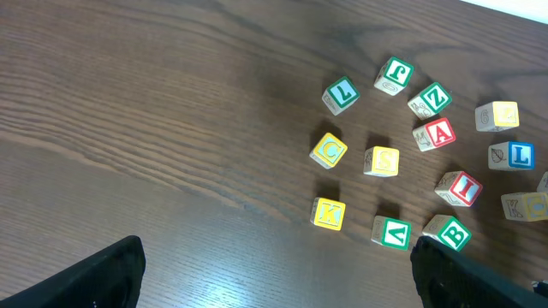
**Question:** What's the approach-axis offset to the yellowish cube @ (328,152) from the fingertips? (in cm)
**Answer:** The yellowish cube @ (328,152): 21.2 centimetres.

**Question:** Measure the sideways offset of the light-wood cube @ (497,115) from the jaws. (in cm)
**Answer:** It comes to 26.3 centimetres right.

**Question:** Relative to my gripper, is the yellowish cube @ (328,152) on the left or the right?
**Answer:** Right.

